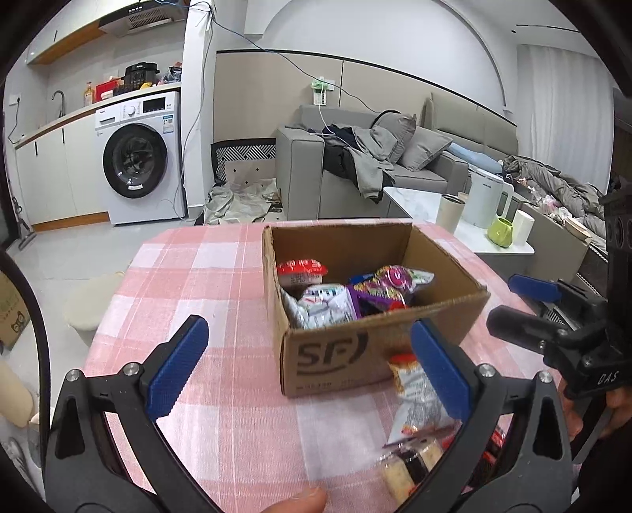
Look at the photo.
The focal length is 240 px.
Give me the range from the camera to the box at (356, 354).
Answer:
0.7 ft
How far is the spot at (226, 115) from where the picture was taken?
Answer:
6.3 ft
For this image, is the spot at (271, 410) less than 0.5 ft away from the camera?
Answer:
nope
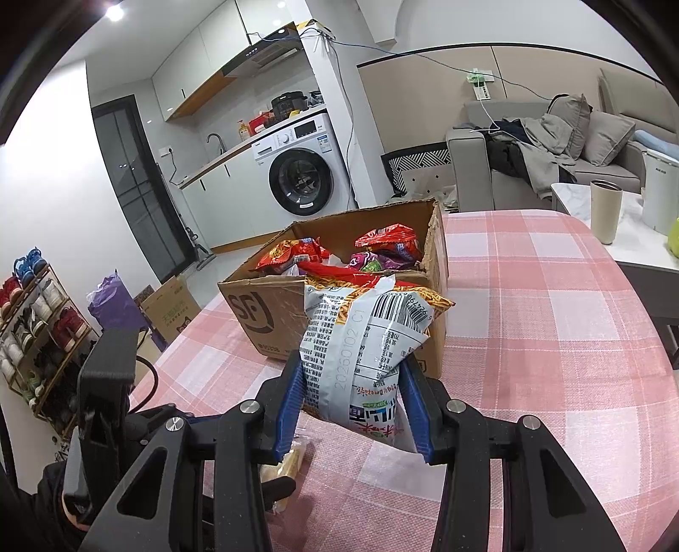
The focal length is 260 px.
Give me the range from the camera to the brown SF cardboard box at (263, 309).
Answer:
0.8 ft
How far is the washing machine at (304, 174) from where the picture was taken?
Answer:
6.3 ft
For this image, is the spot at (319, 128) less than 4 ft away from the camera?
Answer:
nope
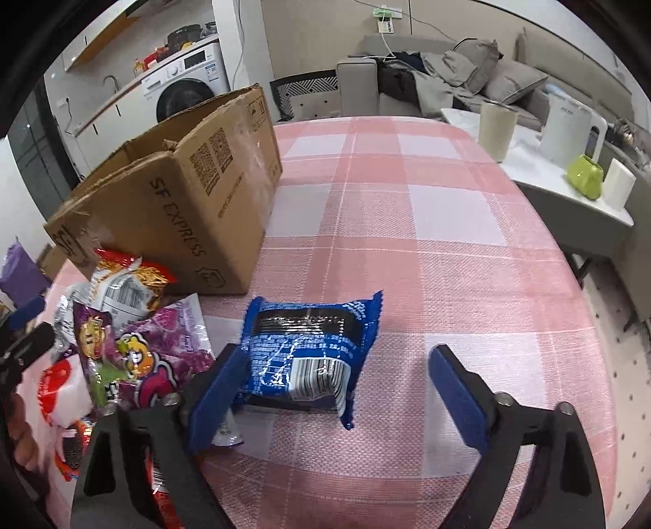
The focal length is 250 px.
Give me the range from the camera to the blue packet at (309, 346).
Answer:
0.4 ft
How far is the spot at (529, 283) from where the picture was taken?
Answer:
0.5 ft
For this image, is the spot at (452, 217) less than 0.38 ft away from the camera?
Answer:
nope
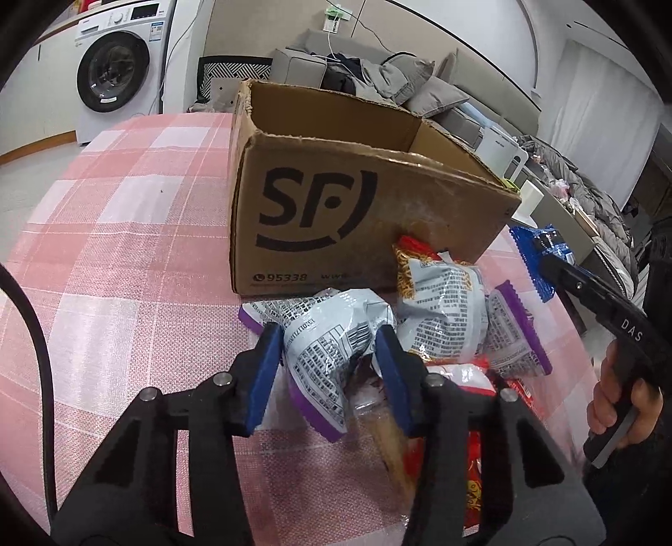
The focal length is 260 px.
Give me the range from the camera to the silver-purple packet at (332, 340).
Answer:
0.4 ft
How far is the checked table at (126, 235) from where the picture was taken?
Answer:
0.7 ft
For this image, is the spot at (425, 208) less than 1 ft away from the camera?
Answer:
yep
